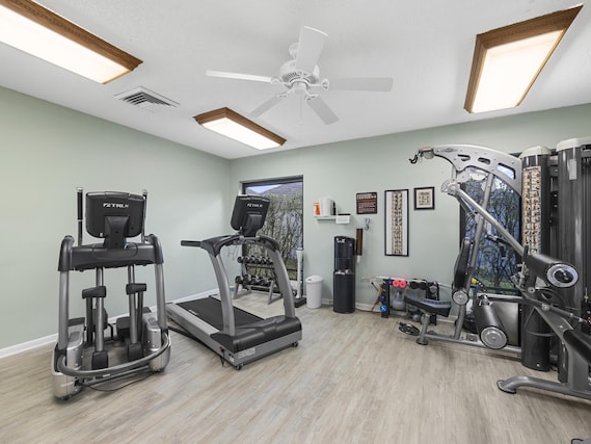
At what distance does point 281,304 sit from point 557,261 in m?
3.56

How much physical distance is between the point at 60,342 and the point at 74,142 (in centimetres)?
241

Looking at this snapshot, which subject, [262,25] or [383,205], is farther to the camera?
[383,205]

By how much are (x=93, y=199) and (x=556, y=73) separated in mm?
4089

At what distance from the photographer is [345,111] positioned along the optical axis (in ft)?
10.8

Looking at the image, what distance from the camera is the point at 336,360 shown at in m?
2.64

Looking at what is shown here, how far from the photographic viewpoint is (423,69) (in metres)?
2.35

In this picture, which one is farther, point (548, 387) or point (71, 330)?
point (71, 330)

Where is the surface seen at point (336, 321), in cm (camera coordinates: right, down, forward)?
(56, 137, 371)

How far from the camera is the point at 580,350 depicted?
133 centimetres

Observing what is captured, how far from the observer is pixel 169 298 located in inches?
174

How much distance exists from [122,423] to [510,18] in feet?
12.1

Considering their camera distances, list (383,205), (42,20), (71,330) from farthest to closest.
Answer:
(383,205)
(71,330)
(42,20)

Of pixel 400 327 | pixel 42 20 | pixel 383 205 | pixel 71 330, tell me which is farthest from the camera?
pixel 383 205

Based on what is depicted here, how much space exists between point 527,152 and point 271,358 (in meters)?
3.14

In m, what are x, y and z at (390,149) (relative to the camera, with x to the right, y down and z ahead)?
(1.45, -1.11, 4.11)

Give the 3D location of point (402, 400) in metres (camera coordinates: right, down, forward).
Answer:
(0.81, 1.34, 2.02)

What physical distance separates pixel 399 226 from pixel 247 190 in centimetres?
313

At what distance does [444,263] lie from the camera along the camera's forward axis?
371 cm

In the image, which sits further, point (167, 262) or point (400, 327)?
point (167, 262)

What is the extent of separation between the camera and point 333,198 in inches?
180

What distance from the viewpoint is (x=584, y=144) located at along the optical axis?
7.10 feet

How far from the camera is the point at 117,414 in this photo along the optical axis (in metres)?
1.88
